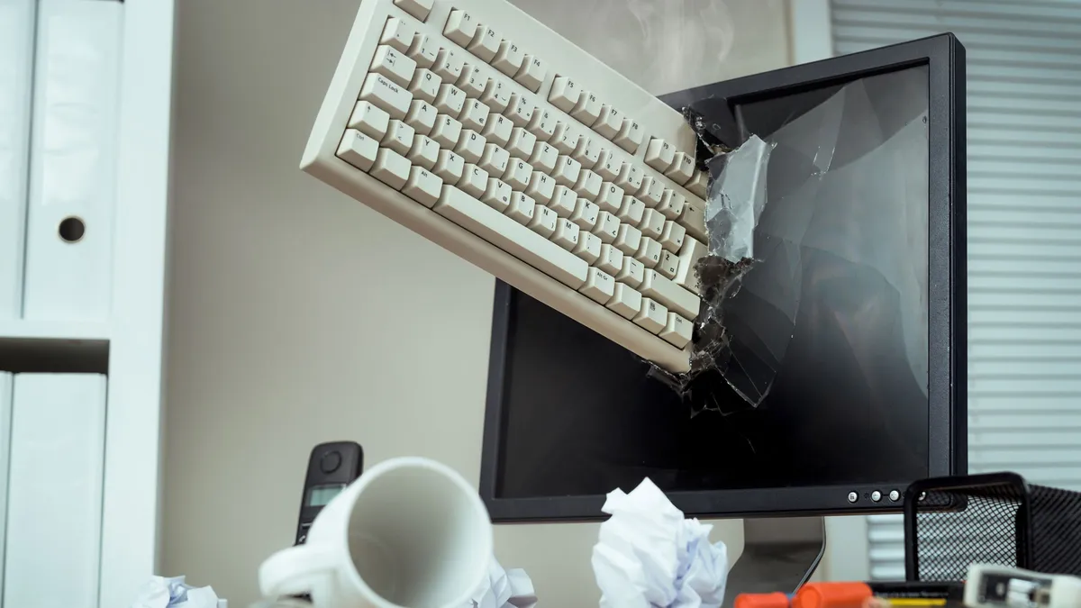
In terms of distance to the camera, between the mug handle located at <295, 569> and the computer monitor located at <783, 324> the larger belongs to the computer monitor.
In reality, the computer monitor located at <783, 324> is 35.7 cm wide.
Width-wise, the mug handle located at <295, 569> comes in at 2.5 cm.
The longest side of the keyboard key located at <512, 237> is approximately 12.6 cm.
